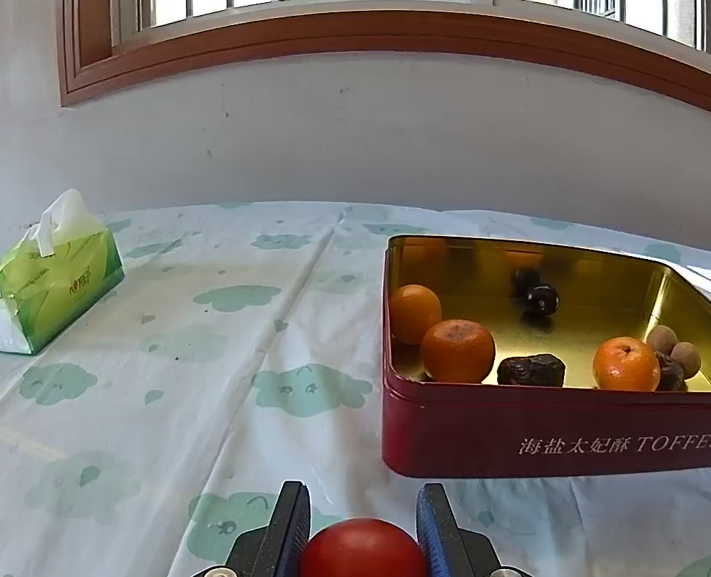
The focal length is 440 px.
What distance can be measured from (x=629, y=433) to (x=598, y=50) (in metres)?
0.604

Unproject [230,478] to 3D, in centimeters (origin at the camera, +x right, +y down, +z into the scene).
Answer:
(-5.7, 8.4, 18.1)

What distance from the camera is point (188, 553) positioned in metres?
0.143

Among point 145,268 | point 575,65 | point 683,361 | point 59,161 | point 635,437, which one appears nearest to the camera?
point 635,437

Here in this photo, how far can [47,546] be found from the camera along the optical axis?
137 millimetres

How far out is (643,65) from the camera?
508 millimetres

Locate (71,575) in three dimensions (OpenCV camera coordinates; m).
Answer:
(-0.121, 0.111, 0.126)

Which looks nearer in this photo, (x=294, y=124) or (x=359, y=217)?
(x=359, y=217)

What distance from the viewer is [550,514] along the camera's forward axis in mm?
158

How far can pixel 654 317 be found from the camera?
0.316 m

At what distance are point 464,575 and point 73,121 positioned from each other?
962 mm

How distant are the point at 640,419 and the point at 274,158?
653 millimetres

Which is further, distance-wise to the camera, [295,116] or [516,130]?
[295,116]

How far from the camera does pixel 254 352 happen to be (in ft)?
0.890

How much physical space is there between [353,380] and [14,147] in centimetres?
101.0

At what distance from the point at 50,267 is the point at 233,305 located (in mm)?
163

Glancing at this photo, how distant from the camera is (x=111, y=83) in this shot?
667 mm

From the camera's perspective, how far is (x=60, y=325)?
11.93 inches

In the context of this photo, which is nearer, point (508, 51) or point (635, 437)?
point (635, 437)

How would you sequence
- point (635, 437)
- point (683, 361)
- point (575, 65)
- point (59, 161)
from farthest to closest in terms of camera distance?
1. point (59, 161)
2. point (575, 65)
3. point (683, 361)
4. point (635, 437)

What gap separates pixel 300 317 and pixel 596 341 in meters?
0.213

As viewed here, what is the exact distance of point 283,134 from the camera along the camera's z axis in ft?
2.225

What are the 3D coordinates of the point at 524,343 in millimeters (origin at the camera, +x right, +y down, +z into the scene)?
(114, 34, 281)
